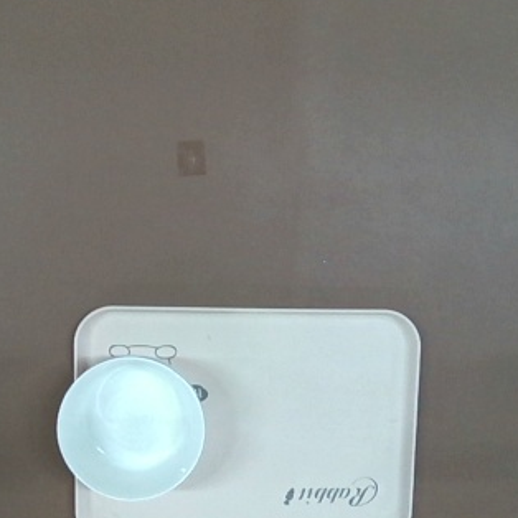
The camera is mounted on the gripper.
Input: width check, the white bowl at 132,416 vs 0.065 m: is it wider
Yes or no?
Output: yes
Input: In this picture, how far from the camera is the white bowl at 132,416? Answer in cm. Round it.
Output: 56 cm
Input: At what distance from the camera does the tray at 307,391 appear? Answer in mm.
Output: 575 mm
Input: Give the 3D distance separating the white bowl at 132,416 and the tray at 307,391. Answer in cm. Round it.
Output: 16 cm
